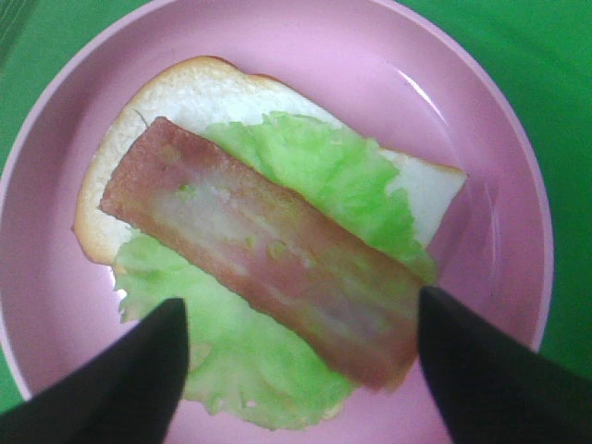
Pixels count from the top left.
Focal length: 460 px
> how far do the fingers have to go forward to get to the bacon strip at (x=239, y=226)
Approx. 6.0 cm
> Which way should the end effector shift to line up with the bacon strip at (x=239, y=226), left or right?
Left
